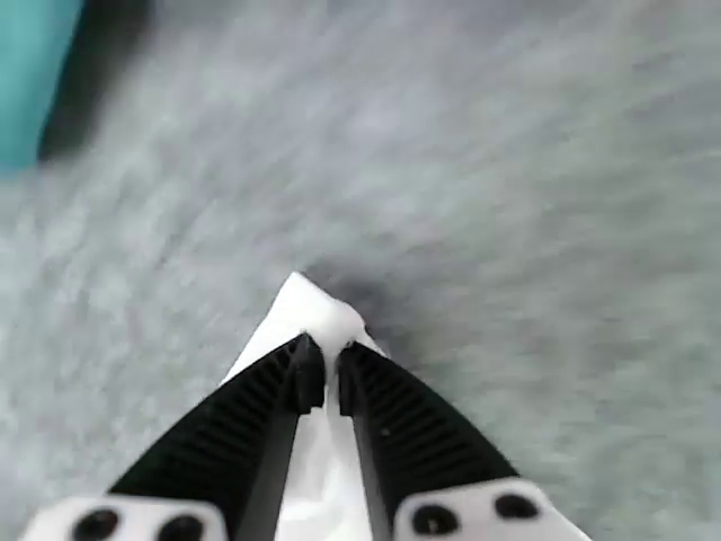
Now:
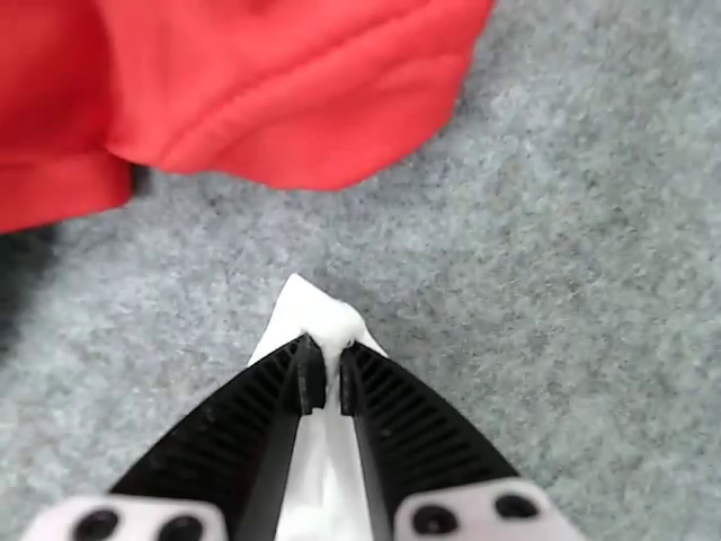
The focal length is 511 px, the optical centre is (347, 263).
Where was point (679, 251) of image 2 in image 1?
out of view
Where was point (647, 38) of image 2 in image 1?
out of view
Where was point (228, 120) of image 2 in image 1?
moved
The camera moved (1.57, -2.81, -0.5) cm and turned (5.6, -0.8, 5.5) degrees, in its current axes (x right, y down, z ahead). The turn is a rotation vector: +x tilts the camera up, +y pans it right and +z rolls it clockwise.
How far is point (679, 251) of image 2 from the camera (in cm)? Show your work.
Same point in image 1: out of view, so can't triangulate
Depth ≈ 12.4 cm
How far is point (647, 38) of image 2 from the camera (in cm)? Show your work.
Same point in image 1: out of view, so can't triangulate
Depth ≈ 11.0 cm
